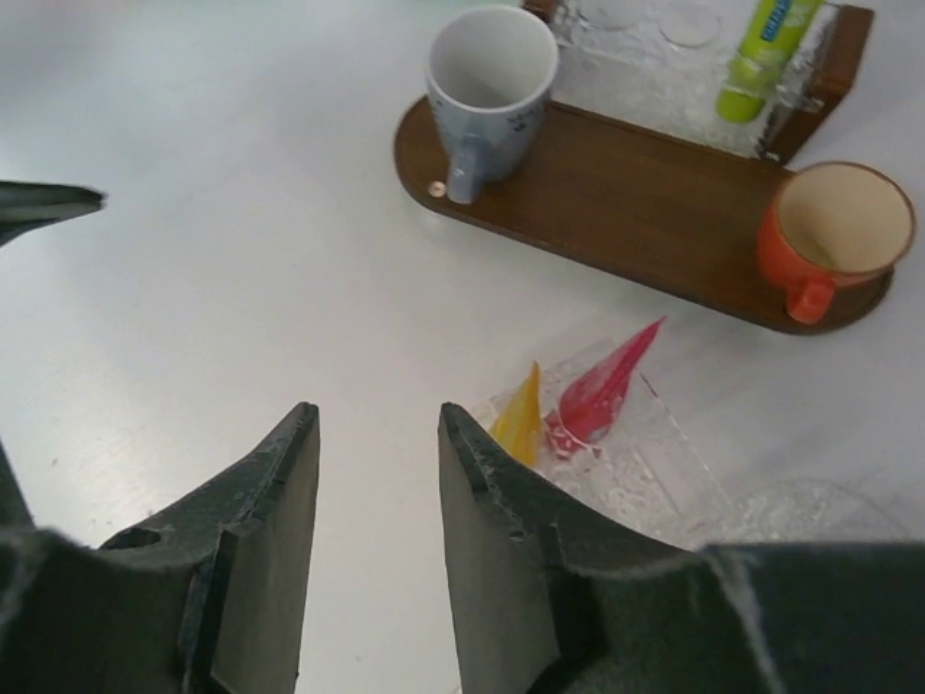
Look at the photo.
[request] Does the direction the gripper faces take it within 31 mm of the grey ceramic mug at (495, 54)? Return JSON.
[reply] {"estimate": false}
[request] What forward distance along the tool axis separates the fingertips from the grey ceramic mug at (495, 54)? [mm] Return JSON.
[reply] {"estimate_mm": 264}
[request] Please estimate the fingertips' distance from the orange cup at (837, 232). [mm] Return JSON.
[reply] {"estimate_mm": 302}
